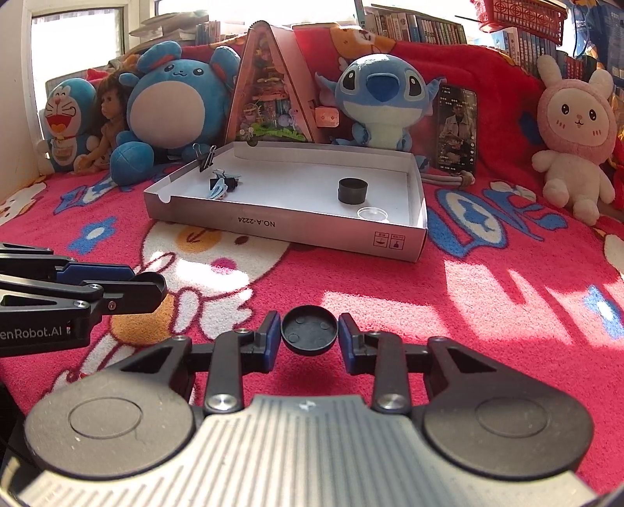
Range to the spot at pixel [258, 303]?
208 mm
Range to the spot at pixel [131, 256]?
252 mm
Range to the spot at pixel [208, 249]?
261 mm
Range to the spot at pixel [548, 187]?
348 mm
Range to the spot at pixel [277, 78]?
414 mm
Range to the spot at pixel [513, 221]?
301 mm
